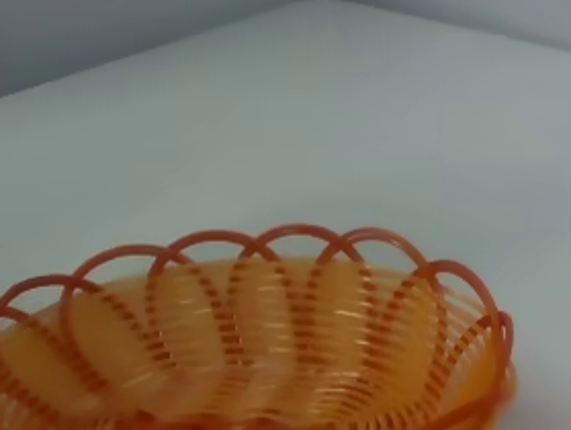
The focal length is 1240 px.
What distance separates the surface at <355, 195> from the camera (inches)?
about 17.6 in
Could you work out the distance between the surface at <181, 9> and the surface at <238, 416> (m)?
about 0.434 m
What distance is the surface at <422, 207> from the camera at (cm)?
about 42.7 cm
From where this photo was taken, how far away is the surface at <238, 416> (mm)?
about 299 mm
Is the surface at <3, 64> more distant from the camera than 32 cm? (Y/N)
Y
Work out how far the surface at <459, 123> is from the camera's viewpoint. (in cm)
about 49.3 cm
